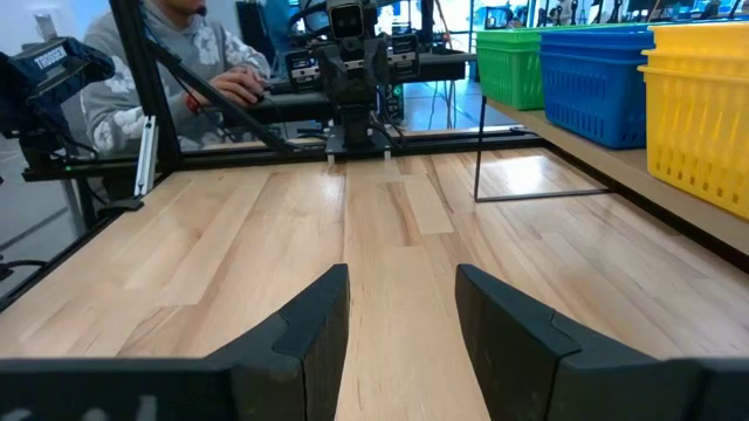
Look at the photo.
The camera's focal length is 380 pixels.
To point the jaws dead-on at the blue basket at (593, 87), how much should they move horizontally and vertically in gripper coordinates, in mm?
Go 141mm right and 46mm up.

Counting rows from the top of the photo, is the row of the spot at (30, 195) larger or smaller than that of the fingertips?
The row number is smaller for the spot at (30, 195).

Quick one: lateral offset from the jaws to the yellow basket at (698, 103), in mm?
Maybe 146mm right.

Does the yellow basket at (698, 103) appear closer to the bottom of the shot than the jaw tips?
No.

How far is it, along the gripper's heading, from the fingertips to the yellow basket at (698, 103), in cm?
9.3cm along the approach axis.

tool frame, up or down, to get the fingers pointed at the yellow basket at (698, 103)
You'd move up.

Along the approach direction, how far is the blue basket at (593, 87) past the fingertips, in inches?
The blue basket at (593, 87): 7.0in.

